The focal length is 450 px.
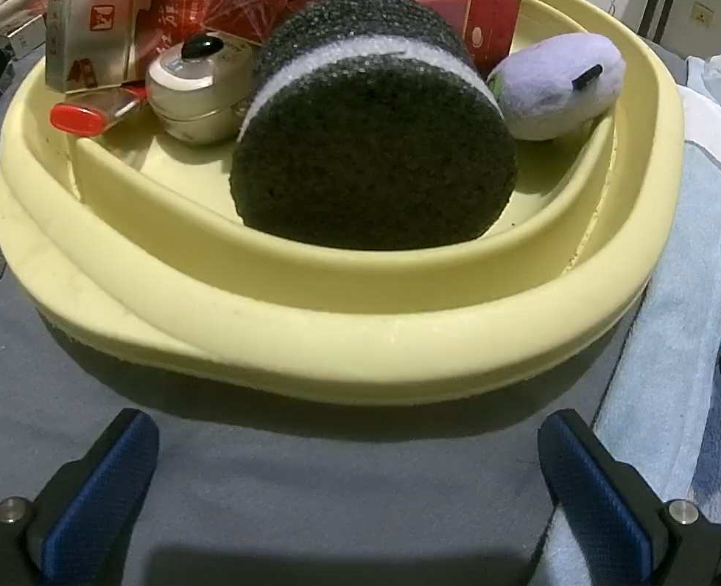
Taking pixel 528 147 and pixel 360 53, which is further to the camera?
pixel 528 147

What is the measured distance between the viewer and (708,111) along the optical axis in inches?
6.64

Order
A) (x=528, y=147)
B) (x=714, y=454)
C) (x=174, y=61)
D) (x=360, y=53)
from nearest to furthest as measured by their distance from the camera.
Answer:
1. (x=360, y=53)
2. (x=714, y=454)
3. (x=174, y=61)
4. (x=528, y=147)

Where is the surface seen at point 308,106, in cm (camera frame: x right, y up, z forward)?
(-1.0, 3.5, 8.0)

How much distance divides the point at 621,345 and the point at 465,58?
0.306 ft

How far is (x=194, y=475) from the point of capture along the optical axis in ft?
0.315

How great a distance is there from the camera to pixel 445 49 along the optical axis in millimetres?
85

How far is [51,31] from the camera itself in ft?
0.348

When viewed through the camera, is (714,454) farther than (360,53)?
Yes

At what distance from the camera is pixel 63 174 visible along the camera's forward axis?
12.9 cm

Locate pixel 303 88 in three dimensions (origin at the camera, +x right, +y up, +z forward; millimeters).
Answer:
(-10, 38, 78)

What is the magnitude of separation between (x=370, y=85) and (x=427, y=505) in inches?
3.55

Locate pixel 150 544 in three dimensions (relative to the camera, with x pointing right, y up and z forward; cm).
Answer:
(-4.8, -5.9, 8.5)

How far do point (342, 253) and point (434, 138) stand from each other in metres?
0.030

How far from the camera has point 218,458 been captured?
0.325 feet

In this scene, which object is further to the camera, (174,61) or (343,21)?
(174,61)

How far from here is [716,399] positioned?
0.356 ft

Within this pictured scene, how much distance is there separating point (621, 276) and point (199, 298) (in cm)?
9.2

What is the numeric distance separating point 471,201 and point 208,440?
83mm

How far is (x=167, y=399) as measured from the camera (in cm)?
10.6

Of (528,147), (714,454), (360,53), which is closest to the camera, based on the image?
(360,53)

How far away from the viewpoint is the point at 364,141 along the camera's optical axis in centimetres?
8.6

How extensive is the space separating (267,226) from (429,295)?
0.040m
